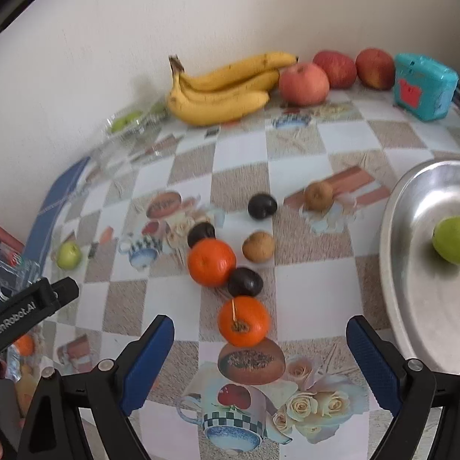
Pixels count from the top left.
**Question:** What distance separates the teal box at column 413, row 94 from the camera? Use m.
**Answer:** It's about 0.197 meters away.

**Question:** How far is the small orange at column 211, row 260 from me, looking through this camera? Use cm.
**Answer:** It's about 17.0 centimeters away.

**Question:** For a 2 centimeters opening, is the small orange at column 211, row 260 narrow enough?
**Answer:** no

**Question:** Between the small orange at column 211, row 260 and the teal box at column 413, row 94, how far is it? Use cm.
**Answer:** Roughly 33.3 centimeters.

